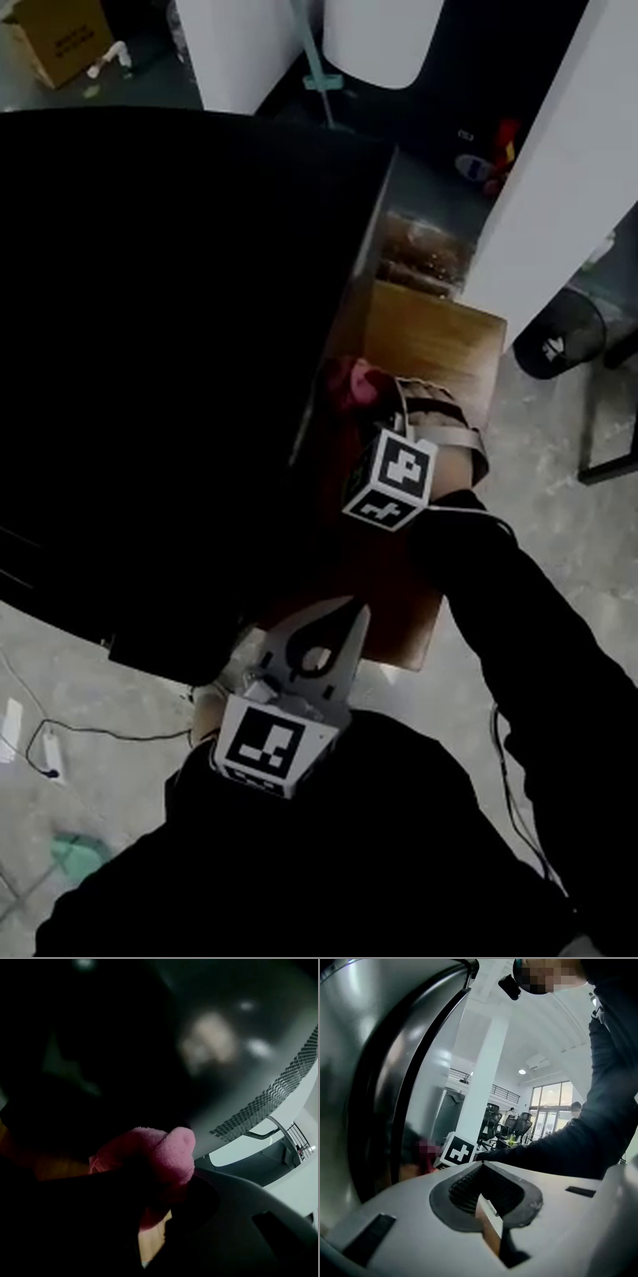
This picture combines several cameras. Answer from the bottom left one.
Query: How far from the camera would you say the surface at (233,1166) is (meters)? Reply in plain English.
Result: The range from the camera to the surface at (233,1166) is 0.716m.
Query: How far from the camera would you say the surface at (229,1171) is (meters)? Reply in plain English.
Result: The range from the camera to the surface at (229,1171) is 0.709m.
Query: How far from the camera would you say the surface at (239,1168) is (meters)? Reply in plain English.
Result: The range from the camera to the surface at (239,1168) is 0.656m.
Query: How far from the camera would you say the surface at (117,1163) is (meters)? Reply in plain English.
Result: The range from the camera to the surface at (117,1163) is 0.101m.
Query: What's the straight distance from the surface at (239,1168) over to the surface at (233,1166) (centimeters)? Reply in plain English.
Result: A string stretched from the surface at (239,1168) to the surface at (233,1166) would measure 6.7cm.
